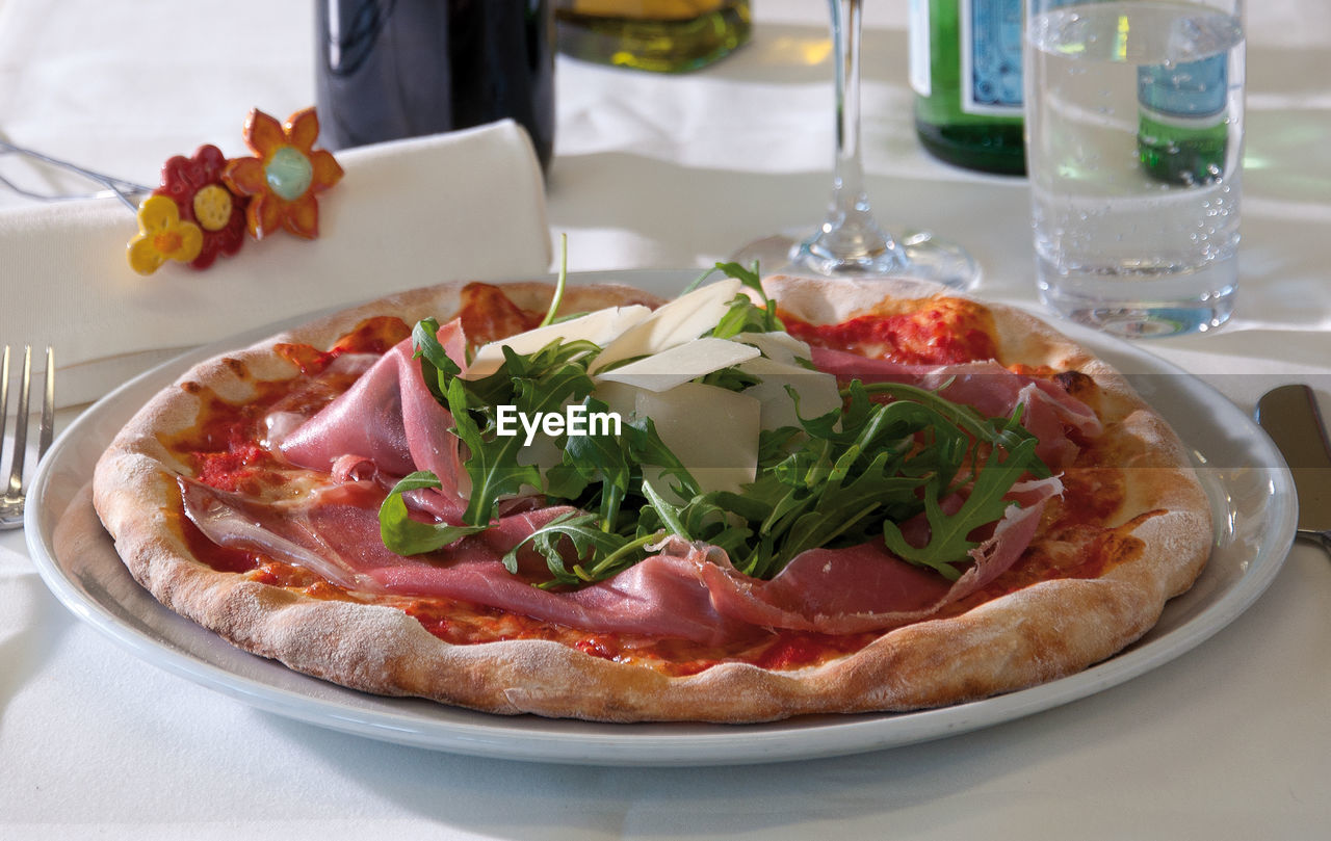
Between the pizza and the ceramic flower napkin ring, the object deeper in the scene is the ceramic flower napkin ring.
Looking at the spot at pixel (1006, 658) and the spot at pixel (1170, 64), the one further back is the spot at pixel (1170, 64).
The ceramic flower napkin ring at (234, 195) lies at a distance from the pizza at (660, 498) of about 25.5 centimetres.
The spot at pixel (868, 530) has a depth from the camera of 55.0 centimetres.
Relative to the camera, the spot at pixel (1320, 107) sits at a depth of 94.8 centimetres.
